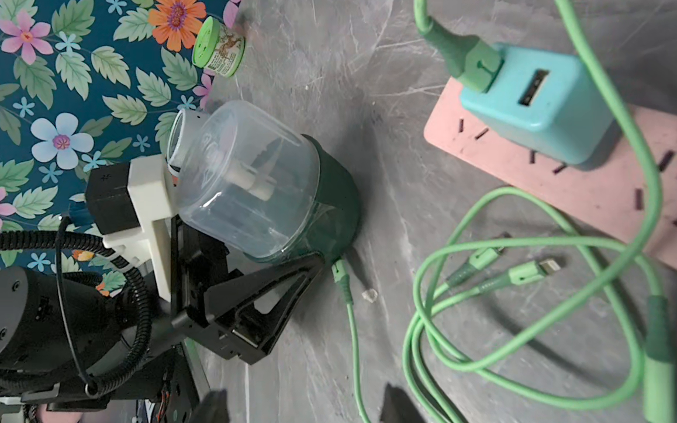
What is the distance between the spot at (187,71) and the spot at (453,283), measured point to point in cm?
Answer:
60.1 centimeters
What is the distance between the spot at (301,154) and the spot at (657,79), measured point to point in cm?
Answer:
17.4 centimeters
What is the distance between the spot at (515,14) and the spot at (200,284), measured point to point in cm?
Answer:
25.4 centimeters
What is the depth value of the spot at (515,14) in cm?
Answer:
23.5 centimeters
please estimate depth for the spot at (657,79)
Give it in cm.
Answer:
17.9 centimeters
